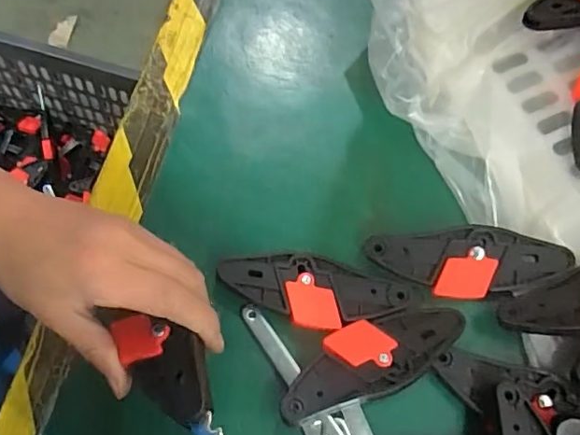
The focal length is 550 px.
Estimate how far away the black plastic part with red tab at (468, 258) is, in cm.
35.9
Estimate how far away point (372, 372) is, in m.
0.336
